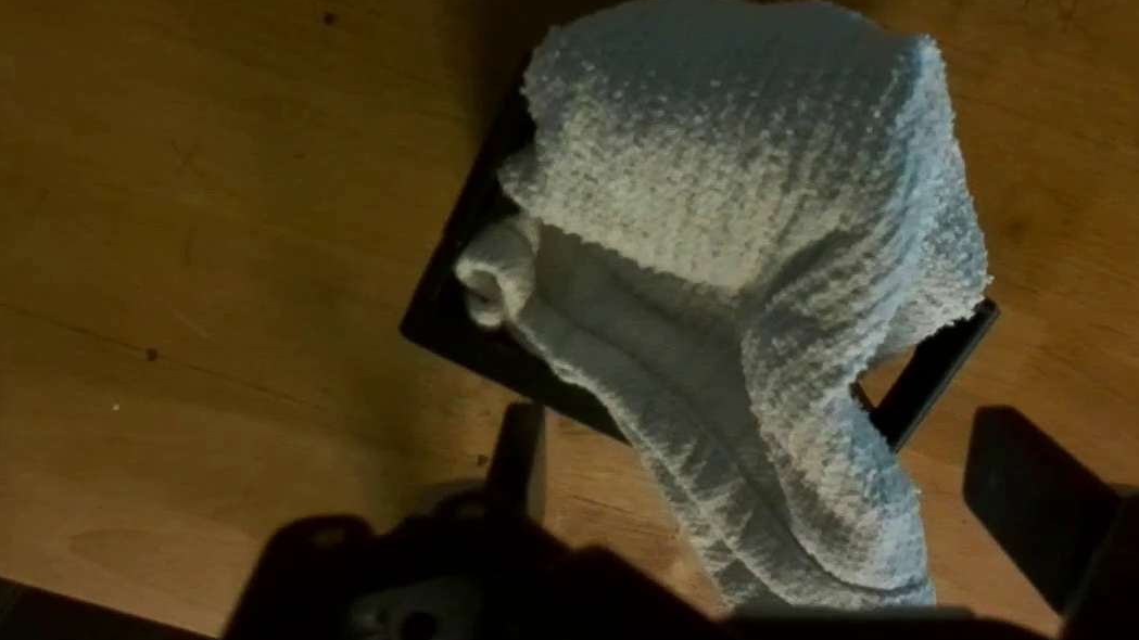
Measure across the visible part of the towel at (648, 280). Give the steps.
Real span: about 12.1 cm
Edge pixels: (467, 249), (936, 330)
Apparent span = sqrt((936 - 467)^2 + (330 - 249)^2) = 476 px
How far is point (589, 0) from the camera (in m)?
0.301
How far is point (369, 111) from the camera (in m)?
0.316
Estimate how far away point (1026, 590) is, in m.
0.393
